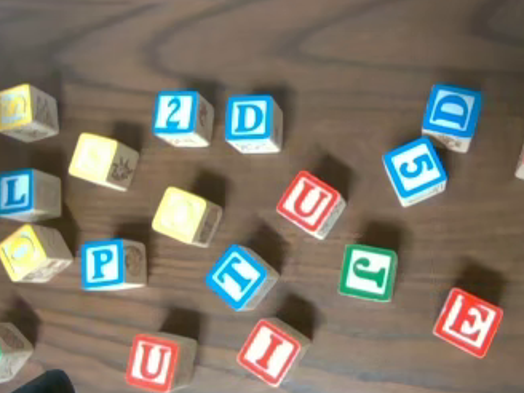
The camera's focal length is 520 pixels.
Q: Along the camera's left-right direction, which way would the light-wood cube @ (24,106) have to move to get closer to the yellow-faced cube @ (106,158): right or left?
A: right
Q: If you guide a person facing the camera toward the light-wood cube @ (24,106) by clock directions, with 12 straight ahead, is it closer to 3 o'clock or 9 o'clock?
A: 3 o'clock
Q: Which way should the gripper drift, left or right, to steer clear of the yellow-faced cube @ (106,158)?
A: right
